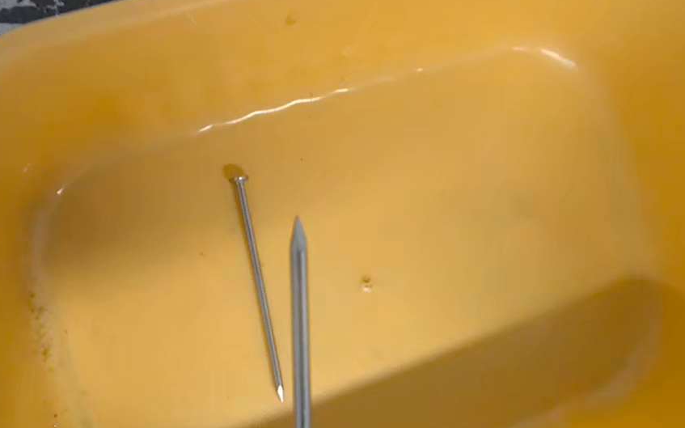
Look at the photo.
[request] Between the spot at <569, 246> and the spot at <103, 188>, which is at greater depth?
[reply] The spot at <569, 246>.
[request] I'm wondering how far the spot at <103, 188> is from the spot at <202, 214>. Report lengths in m.
[reply] 0.033 m.
[request] the spot at <522, 422> further than 0.3 m from cam
(yes/no)
[reply] No.
[request] Does the spot at <202, 214> appear closer to the camera than the spot at <16, 157> in this picture? (yes/no)
[reply] No.
[request] Report the depth value at the spot at <181, 308>. Report lengths in m.
[reply] 0.177 m.
